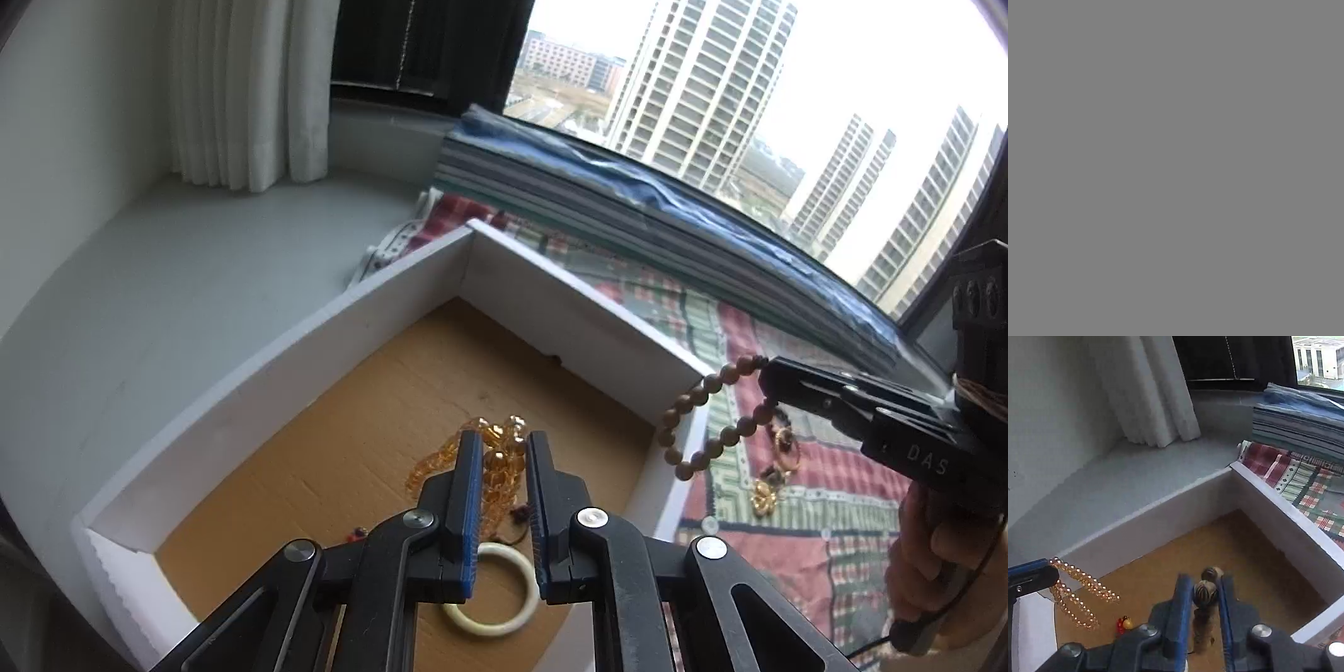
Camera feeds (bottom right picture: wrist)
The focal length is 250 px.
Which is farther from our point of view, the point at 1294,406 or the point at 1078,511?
the point at 1078,511

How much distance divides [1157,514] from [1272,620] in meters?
0.26

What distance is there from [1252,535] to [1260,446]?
0.26 metres

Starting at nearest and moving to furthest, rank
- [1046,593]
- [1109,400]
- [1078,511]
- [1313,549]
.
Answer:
[1313,549] → [1046,593] → [1078,511] → [1109,400]

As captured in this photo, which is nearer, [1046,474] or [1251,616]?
[1251,616]

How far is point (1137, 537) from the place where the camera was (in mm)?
450

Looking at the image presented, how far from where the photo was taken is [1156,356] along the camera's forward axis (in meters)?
0.64

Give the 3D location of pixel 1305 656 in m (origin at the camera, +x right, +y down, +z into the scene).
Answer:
(0.038, 0.047, 0.059)

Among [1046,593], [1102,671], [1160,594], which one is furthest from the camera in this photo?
[1046,593]

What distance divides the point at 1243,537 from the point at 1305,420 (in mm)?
316

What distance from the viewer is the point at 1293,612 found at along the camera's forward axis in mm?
303

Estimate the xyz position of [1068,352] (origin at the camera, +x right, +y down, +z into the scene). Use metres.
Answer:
(-0.420, -0.569, 0.755)

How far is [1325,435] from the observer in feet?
1.55

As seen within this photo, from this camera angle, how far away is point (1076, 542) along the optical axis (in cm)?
60.9

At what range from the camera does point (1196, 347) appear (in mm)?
768

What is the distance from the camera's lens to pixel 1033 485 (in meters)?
0.86

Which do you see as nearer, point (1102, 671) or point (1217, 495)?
point (1102, 671)

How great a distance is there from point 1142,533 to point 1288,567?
0.853 ft

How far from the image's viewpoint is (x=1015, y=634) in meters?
0.30

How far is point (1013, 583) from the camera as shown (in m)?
0.16

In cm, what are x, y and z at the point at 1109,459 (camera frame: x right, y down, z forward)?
(-25.0, -16.8, 91.5)

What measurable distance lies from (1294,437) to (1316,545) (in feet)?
1.18

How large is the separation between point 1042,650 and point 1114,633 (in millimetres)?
141
